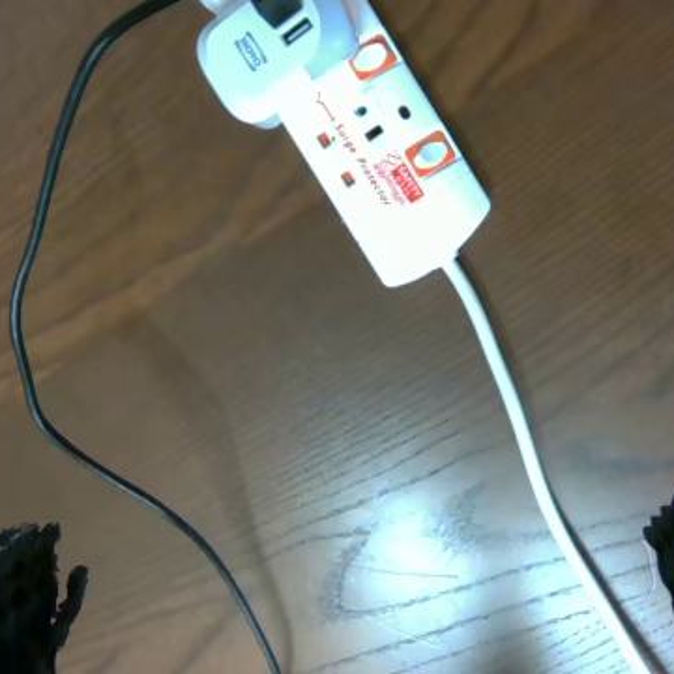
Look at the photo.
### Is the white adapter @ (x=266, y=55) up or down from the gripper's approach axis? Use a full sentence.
In the gripper's own frame, pointing straight at the white adapter @ (x=266, y=55) requires the gripper to move up.

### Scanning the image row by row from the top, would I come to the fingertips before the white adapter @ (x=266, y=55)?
No.

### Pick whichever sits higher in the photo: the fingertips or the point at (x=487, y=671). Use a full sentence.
In the photo, the fingertips appear higher than the point at (x=487, y=671).

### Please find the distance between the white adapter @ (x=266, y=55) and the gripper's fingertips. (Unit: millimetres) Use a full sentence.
The white adapter @ (x=266, y=55) is located 230 mm from the end effector's fingertips.

